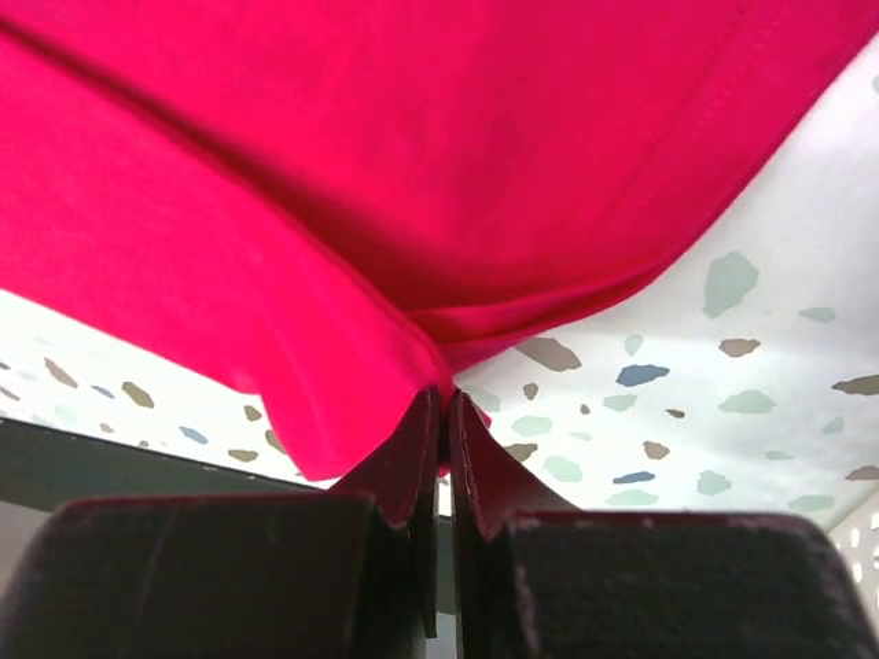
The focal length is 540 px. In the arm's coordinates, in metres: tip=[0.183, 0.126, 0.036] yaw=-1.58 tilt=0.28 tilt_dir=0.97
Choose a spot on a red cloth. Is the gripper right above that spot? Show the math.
Red cloth: pixel (319, 202)
Going straight down, the gripper lands at: (459, 359)
Error right in the picture ≈ -0.042 m
Error up in the picture ≈ 0.042 m
Picture right, in the arm's axes = (cos(yaw), sin(yaw)) = (cos(-1.58), sin(-1.58)) = (-0.009, -1.000)
Picture up, in the arm's axes = (-sin(yaw), cos(yaw)) = (1.000, -0.009)
Move = error right * picture right + error up * picture up = -0.042 * (-0.009, -1.000) + 0.042 * (1.000, -0.009) = (0.042, 0.042) m
New position = tip + move = (0.183, 0.126) + (0.042, 0.042) = (0.225, 0.168) m
Distance to move = sqrt(0.042^2 + 0.042^2) = 0.059 m
Lined up (within 0.02 m)? 0.059 >= 0.02, so no
